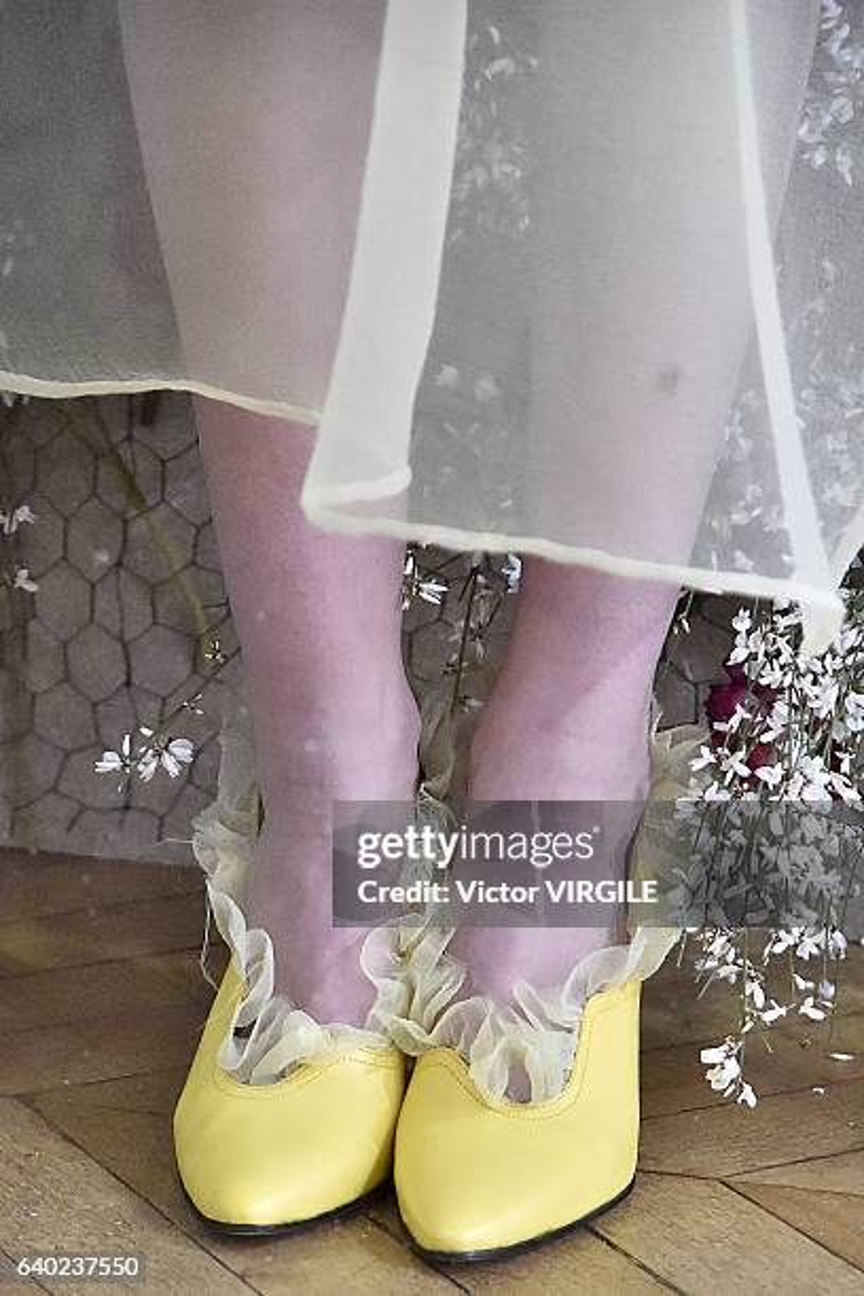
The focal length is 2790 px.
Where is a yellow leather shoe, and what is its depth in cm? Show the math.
Position in the image: (284, 1134)
Opposite edges: (176, 1148), (397, 1114)
Apparent size = √((397 - 176)² + (1148 - 1114)²) = 224 px
Real size ≈ 8.7 cm
Distance from the camera = focal length × real size / apparent size = 2790 × 8.7 / 224 = 108.4 cm
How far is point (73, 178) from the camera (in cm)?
105.6
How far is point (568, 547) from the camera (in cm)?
95.6
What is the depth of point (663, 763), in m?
1.195
